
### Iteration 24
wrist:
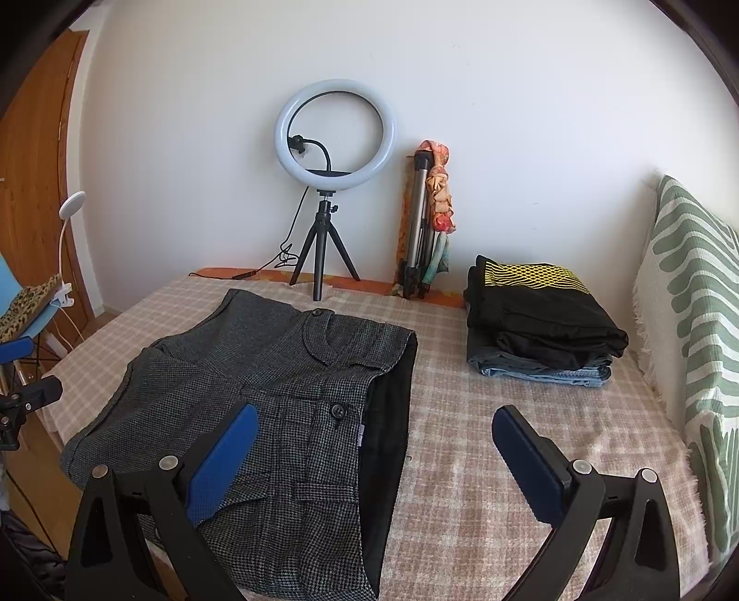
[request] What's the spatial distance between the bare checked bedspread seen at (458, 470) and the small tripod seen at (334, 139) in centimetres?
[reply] about 62 centimetres
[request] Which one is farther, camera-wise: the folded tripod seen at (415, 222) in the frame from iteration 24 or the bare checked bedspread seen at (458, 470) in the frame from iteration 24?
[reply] the folded tripod
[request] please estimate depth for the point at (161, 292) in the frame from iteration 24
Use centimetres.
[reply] about 61 centimetres

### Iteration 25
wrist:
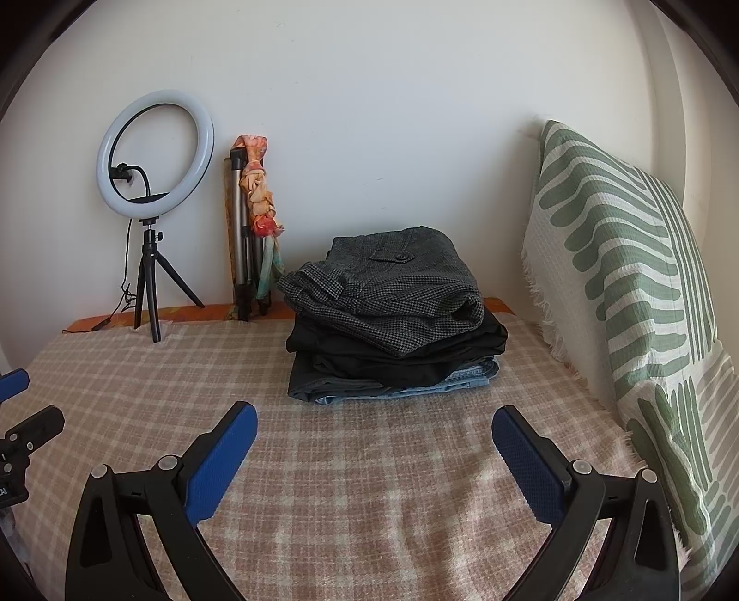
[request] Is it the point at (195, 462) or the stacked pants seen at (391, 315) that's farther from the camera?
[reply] the stacked pants seen at (391, 315)
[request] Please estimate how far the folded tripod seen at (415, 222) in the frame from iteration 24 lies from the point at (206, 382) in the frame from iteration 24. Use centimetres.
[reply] about 44 centimetres
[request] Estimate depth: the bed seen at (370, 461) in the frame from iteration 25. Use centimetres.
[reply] about 25 centimetres
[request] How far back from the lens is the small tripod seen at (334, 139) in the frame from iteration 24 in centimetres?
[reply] about 52 centimetres
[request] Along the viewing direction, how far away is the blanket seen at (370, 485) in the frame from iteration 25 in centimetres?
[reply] about 23 centimetres
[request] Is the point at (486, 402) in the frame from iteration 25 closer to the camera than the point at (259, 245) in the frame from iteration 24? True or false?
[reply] true
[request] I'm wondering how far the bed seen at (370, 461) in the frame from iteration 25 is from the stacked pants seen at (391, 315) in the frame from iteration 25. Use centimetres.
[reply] about 15 centimetres
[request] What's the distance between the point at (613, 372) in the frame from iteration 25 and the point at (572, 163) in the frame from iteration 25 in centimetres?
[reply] about 36 centimetres
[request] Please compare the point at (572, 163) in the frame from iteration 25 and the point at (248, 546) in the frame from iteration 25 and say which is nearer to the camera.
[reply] the point at (248, 546) in the frame from iteration 25
